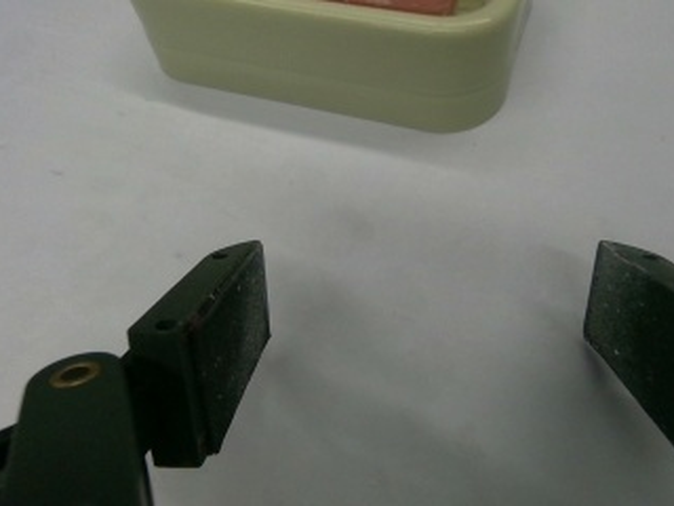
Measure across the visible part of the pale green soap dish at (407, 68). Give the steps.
Real size: about 11.2 cm
Opposite edges: (163, 66), (510, 66)
Apparent size = 510 - 163 = 347 px
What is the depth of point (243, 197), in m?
0.131
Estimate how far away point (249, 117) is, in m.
0.146
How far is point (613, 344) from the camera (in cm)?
8.3
